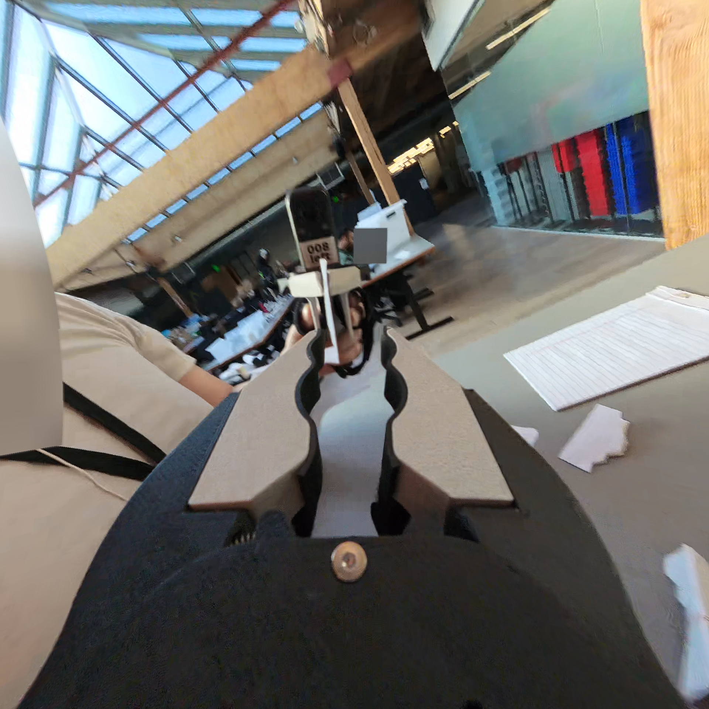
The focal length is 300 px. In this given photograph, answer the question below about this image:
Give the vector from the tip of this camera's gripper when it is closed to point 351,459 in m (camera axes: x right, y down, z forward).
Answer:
(-0.002, 0.157, 0.255)

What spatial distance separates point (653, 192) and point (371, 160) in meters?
3.368

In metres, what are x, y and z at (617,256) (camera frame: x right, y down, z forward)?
(2.145, -0.802, 2.425)

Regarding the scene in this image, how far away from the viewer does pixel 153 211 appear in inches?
190.16

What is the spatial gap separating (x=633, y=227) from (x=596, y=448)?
3510 mm

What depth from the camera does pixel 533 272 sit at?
9.623 feet

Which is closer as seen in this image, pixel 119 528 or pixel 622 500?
pixel 119 528

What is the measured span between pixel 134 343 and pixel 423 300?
3.699 m

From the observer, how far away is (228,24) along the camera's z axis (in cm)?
484.7

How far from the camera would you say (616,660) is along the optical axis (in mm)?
43

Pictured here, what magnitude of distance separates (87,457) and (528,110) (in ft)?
13.779

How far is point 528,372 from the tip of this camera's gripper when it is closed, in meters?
0.310

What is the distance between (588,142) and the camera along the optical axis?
9.229 ft

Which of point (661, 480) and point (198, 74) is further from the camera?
point (198, 74)

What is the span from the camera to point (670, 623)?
6.42 inches

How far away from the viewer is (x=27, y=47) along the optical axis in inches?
175.75

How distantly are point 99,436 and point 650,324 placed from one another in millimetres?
565

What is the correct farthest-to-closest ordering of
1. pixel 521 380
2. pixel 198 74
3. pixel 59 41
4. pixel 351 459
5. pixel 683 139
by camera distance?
1. pixel 59 41
2. pixel 198 74
3. pixel 683 139
4. pixel 351 459
5. pixel 521 380

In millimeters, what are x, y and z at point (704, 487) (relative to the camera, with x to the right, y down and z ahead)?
(237, 90, 202)

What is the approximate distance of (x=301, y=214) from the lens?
0.306 meters

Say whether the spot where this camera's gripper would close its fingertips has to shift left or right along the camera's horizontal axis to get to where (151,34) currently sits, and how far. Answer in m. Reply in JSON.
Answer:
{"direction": "left", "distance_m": 3.278}

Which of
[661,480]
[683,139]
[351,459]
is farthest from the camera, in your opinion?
[683,139]

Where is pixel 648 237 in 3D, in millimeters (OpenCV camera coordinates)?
(2388, -950, 2418)

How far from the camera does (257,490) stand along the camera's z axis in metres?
0.065

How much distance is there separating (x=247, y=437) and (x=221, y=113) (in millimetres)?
5806

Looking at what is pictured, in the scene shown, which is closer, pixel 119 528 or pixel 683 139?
pixel 119 528

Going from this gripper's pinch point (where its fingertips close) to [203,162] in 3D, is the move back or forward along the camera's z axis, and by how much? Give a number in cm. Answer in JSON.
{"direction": "forward", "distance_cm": 440.5}
